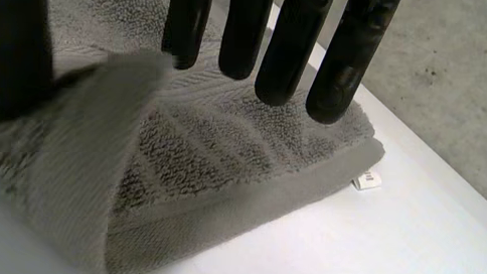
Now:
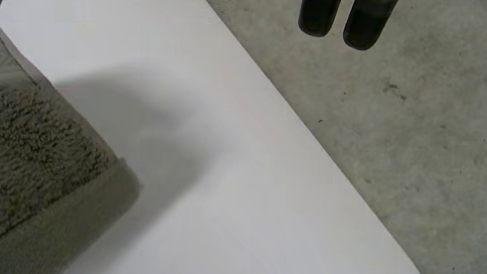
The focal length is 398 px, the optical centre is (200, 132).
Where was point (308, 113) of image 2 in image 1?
out of view
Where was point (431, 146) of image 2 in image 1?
out of view
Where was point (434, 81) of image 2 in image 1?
out of view
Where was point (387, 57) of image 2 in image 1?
out of view
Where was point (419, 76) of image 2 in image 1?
out of view
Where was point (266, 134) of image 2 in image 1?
[476, 217]
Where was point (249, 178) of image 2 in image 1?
out of view
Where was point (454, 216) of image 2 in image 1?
out of view
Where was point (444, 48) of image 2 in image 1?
out of view
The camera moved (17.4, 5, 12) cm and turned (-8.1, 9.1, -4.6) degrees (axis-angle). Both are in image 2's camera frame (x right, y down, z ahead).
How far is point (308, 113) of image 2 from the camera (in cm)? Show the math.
In image 1: out of view, so can't triangulate
Estimated depth ≈ 50.3 cm
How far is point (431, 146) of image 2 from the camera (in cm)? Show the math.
In image 1: out of view, so can't triangulate
Estimated depth ≈ 46.0 cm
